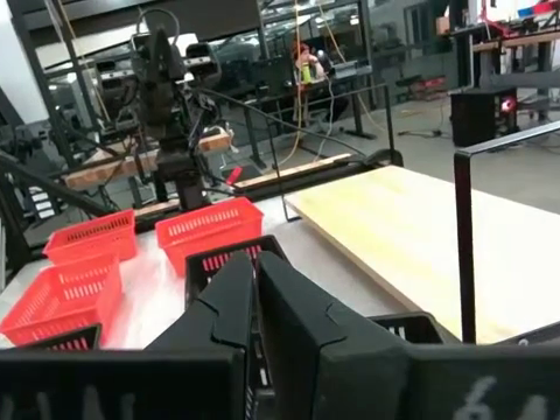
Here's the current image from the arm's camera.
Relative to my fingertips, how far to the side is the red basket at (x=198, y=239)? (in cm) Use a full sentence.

The sideways correction needed to align the end effector with the red basket at (x=198, y=239) is 4.9 cm left.

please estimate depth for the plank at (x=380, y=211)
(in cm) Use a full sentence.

Looking through the camera, the plank at (x=380, y=211) is about 48.3 cm away.

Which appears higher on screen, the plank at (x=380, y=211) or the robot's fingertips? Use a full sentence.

In the photo, the plank at (x=380, y=211) appears higher than the robot's fingertips.

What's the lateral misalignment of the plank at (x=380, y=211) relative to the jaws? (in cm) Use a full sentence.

Taken left-right from the claw, the plank at (x=380, y=211) is located 18.5 cm right.

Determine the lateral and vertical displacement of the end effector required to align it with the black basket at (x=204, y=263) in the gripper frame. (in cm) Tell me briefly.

It's 3.7 cm left and 16.6 cm down.

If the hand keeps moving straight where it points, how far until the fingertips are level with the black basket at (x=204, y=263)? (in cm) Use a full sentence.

Counting only the direction the gripper points, the black basket at (x=204, y=263) is ahead of the jaw tips by 31.0 cm.

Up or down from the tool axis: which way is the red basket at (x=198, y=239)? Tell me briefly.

It's down in the gripper's frame.

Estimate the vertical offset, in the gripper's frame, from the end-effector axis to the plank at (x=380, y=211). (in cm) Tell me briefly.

It's 11.8 cm down.

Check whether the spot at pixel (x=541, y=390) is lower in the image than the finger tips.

Yes.

